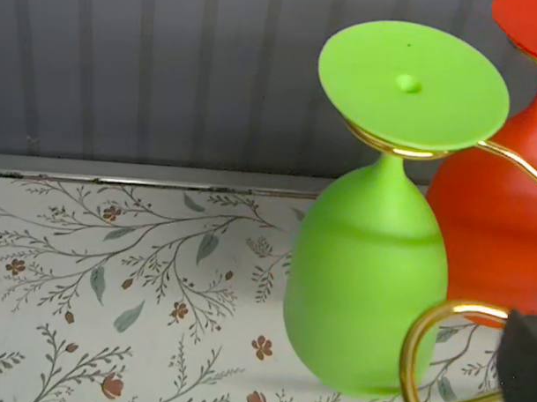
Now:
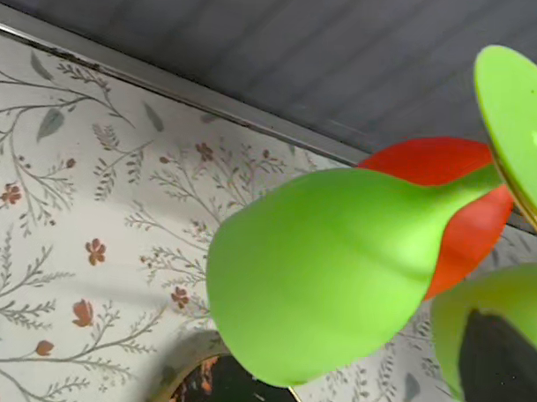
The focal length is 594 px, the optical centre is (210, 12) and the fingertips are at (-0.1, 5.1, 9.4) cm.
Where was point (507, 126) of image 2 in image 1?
[354, 78]
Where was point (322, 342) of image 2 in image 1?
[357, 331]
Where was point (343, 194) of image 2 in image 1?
[333, 198]
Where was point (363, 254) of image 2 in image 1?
[362, 238]
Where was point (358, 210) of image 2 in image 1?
[343, 204]
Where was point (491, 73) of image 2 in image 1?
[342, 46]
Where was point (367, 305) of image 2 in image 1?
[384, 283]
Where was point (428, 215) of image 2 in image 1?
[385, 181]
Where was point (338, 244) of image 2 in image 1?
[339, 239]
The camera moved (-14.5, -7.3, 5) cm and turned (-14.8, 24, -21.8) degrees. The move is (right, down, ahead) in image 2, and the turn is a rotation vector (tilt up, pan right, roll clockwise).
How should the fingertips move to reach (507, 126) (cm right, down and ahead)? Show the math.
In image 1: (354, 78)
Lens distortion: small
Without the rotation = (354, 78) rotated by (14.8, -24, 21.8) degrees = (101, -74)
Shift in x = 101 - 507 = -406 px
Pixels from centre = 101 - 210 = -109 px
Depth = (focal length * move right - pixels from centre * move ahead) / shift = (594 * (-14.5) - (-109) * 5) / (-406) = (-8613 - (-545)) / (-406) = -8068 / (-406) = 19.9 cm
Right of the camera ≈ 10.0 cm
Down from the camera ≈ 3.6 cm
From the fingertips = (right, down, depth) - fingertips = (10.0, 3.6, 19.9) - (-0.1, 5.1, 9.4) = (10.1, -1.5, 10.5) cm
Between the fingers? no
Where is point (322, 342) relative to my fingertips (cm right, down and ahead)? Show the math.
In image 1: (357, 331)
Lens distortion: small
Without the rotation = (357, 331) rotated by (14.8, -24, 21.8) degrees = (15, 143)
Shift in x = 15 - 322 = -307 px
Pixels from centre = 15 - 210 = -195 px
Depth = (focal length * move right - pixels from centre * move ahead) / shift = (594 * (-14.5) - (-195) * 5) / (-307) = (-8613 - (-975)) / (-307) = -7638 / (-307) = 24.9 cm
Right of the camera ≈ 4.7 cm
Down from the camera ≈ 13.0 cm
From the fingertips = (right, down, depth) - fingertips = (4.7, 13.0, 24.9) - (-0.1, 5.1, 9.4) = (4.8, 7.9, 15.5) cm
Between the fingers? no
